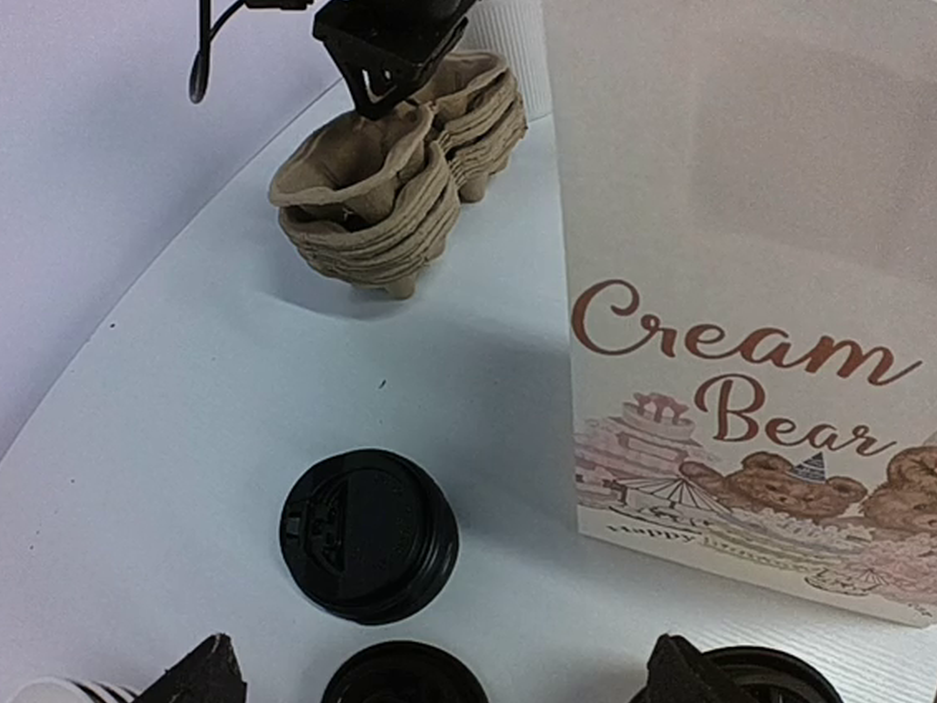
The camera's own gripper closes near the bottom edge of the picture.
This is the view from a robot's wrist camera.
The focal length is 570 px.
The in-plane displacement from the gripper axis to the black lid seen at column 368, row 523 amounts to 1.6in left and 3.7in down.
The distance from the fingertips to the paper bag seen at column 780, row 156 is 4.2in.
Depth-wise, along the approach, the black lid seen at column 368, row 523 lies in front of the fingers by 6.2in.
